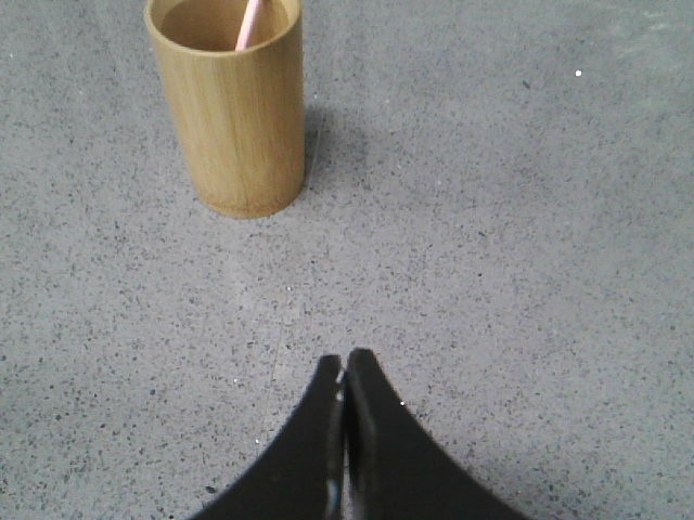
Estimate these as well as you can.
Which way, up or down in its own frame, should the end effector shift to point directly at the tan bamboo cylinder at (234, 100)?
Go up.
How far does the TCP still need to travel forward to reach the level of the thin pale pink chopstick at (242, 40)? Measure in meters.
0.228 meters or so.
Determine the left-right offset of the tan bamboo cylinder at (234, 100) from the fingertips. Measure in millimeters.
Close to 60 millimeters left.
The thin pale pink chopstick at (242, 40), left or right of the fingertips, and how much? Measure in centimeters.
Best guess: 6.2 centimeters left.
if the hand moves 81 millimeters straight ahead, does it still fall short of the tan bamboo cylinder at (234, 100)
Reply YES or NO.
YES
